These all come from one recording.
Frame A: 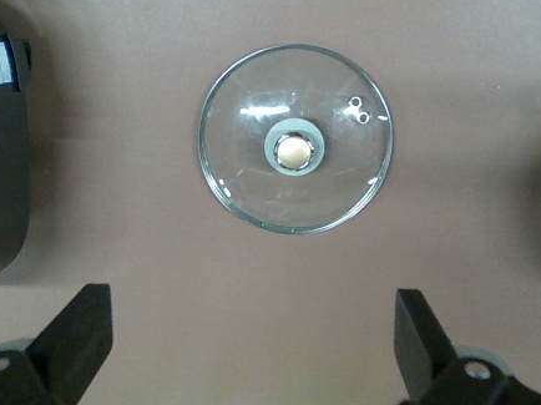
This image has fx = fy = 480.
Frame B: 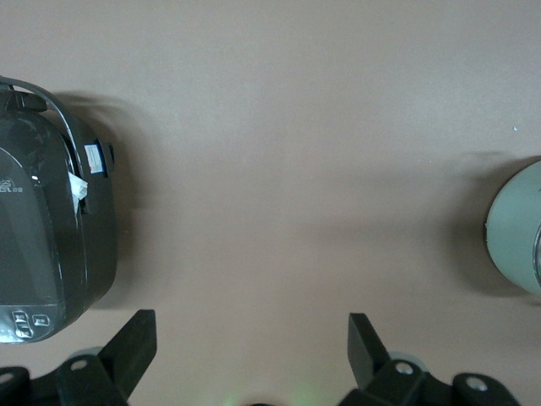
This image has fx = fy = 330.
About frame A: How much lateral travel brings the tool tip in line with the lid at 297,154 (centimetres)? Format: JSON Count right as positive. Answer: {"right_cm": 2.4}
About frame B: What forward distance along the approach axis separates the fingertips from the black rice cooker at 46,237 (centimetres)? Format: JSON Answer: {"value_cm": 27.0}
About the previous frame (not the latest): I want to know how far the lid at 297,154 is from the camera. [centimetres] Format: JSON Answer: {"value_cm": 54.1}
